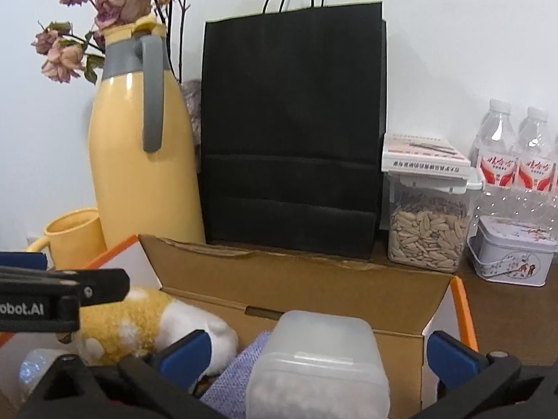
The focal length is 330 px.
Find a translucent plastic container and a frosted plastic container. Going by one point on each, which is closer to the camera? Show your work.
Translucent plastic container: pixel (432, 209), depth ≈ 37.5 cm
Frosted plastic container: pixel (318, 370), depth ≈ 14.0 cm
Comparison: 14.0 < 37.5
Answer: frosted plastic container
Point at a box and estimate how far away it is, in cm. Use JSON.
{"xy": [509, 251], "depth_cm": 36.3}
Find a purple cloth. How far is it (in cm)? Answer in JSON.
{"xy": [224, 396], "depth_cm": 18.3}
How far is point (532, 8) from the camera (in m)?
0.315
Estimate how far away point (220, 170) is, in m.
0.446
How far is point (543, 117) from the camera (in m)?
0.370
